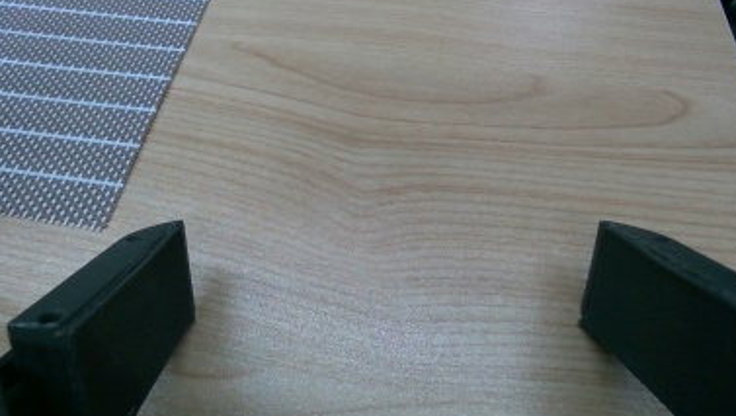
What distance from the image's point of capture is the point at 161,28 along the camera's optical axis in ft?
0.451

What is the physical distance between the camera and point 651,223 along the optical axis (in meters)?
0.111

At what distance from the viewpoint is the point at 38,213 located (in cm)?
10.5

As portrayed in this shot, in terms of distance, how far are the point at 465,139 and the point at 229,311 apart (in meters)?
0.077

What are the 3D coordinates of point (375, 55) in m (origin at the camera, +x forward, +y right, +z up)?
(0.135, 0.002, 0.048)

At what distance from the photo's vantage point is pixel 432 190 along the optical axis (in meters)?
0.113

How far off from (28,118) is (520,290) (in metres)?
0.144

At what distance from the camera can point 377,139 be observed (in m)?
0.120

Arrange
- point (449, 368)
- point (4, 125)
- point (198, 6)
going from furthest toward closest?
1. point (198, 6)
2. point (4, 125)
3. point (449, 368)

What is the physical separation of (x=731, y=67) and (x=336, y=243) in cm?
13.6

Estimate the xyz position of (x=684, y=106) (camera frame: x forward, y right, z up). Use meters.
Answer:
(0.129, 0.094, 0.030)

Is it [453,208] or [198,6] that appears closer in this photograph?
[453,208]

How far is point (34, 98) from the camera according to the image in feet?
0.401

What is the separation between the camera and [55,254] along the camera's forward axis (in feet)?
0.331

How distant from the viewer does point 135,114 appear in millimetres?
121

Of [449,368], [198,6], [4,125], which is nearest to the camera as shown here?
[449,368]

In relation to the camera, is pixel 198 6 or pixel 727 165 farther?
pixel 198 6

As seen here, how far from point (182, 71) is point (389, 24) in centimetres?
6.8

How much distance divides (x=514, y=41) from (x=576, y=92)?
0.086ft

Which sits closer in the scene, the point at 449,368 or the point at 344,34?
the point at 449,368

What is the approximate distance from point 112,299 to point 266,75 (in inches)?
3.52

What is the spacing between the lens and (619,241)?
0.078 meters

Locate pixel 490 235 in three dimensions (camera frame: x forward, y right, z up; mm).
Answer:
(108, 31, -7)
